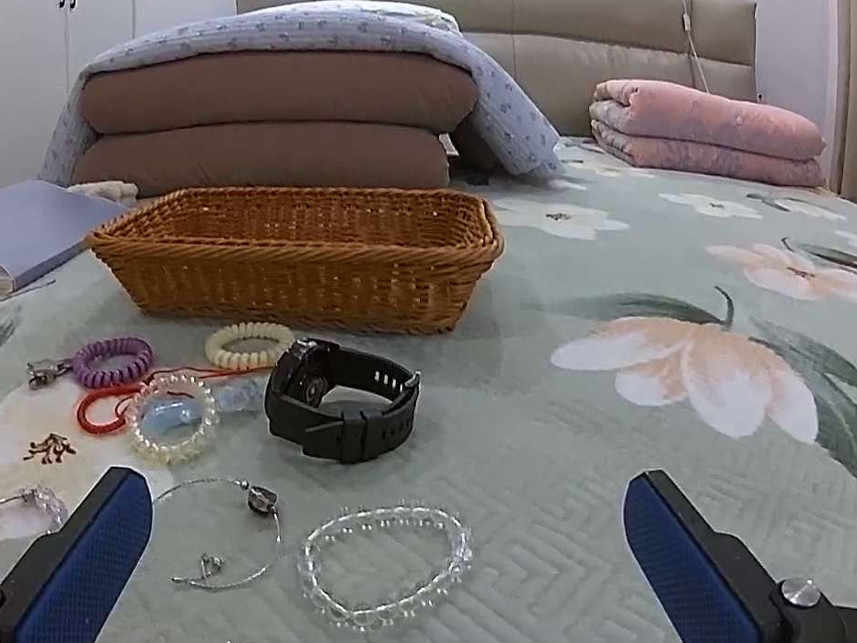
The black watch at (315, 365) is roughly 6.7 centimetres across.
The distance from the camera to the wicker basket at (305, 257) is 32.8 centimetres.
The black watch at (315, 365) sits 27.0 centimetres from the camera.
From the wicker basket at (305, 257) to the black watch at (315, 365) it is 8.3 centimetres.
